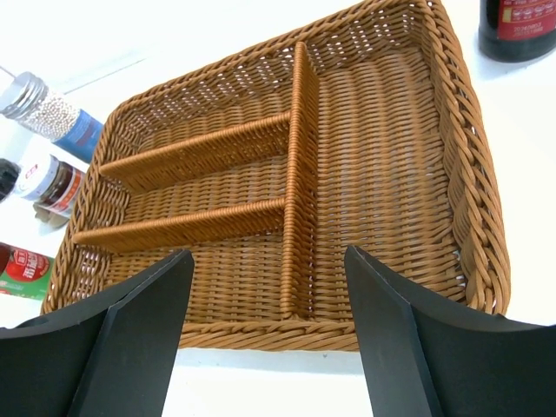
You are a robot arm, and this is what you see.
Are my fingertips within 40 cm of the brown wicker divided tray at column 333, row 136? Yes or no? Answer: Yes
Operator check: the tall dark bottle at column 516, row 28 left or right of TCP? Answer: For the tall dark bottle at column 516, row 28, it's right.
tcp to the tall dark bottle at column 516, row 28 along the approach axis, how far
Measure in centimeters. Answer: Around 18.7 cm forward.
